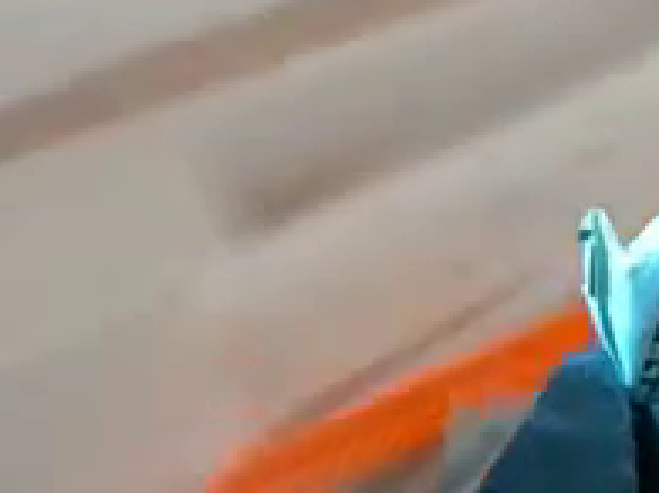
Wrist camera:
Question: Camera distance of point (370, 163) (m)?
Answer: Around 0.326 metres.

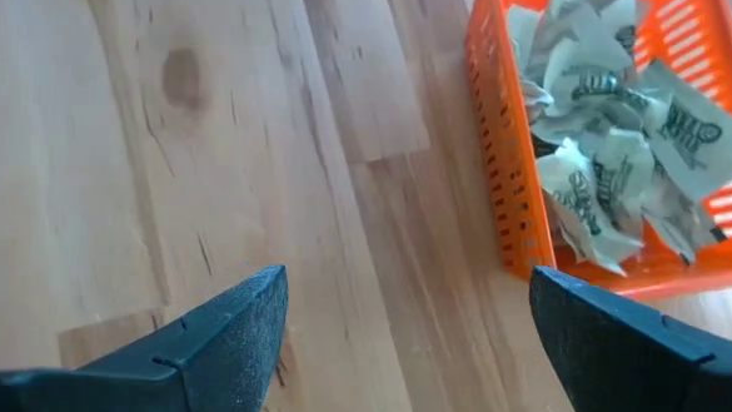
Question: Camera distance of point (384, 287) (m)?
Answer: Around 0.189 metres.

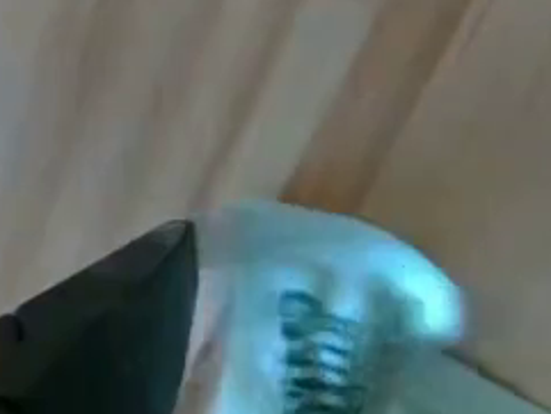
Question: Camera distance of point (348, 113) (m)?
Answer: Around 0.104 metres.

